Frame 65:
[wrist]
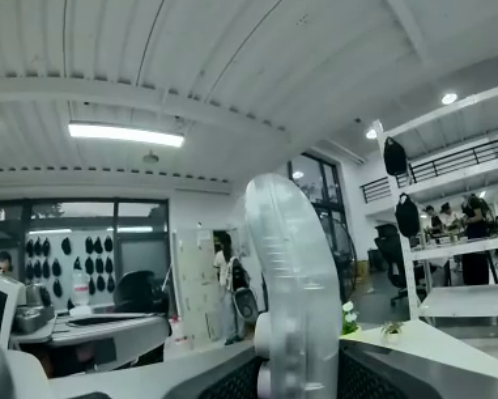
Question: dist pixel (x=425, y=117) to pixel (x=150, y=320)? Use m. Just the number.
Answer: 1.5

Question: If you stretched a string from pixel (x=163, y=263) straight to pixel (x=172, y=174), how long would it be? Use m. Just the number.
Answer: 1.6

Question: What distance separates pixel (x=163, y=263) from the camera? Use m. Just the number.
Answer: 3.4

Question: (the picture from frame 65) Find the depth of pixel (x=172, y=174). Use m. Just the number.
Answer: 3.7

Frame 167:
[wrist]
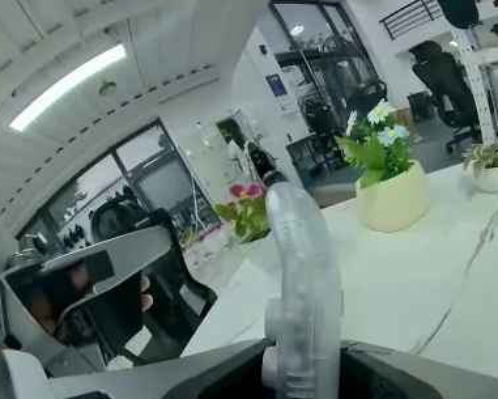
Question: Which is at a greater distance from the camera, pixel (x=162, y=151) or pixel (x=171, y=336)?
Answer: pixel (x=162, y=151)

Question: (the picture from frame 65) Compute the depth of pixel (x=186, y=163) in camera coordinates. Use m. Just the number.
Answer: 3.4

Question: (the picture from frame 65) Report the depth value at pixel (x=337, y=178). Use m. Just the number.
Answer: 6.9

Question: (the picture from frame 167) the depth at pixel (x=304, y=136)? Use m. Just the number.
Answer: 3.9

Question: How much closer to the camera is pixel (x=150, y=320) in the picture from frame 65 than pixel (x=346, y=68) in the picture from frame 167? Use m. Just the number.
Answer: 4.3

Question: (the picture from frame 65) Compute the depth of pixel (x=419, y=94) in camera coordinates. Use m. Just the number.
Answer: 3.8

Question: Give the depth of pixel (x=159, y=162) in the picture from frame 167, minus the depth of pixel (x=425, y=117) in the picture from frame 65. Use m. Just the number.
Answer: 2.6

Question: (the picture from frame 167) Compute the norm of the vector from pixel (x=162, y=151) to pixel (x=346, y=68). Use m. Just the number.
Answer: 4.7

